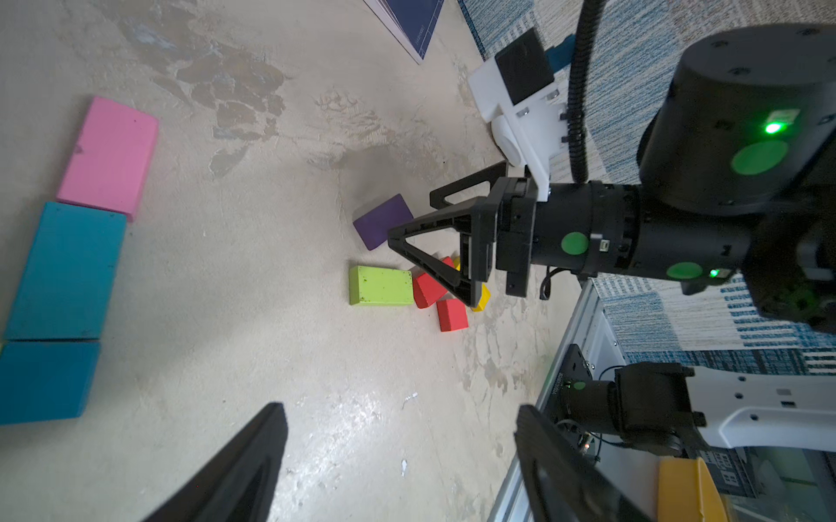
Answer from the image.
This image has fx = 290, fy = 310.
find the forward offset of the purple block from the fingertips along the gripper's axis
a. 44.6 centimeters
b. 66.6 centimeters
c. 29.9 centimeters
d. 20.1 centimeters
d
The purple block is on the left or the right of the end effector?
a. left
b. right
a
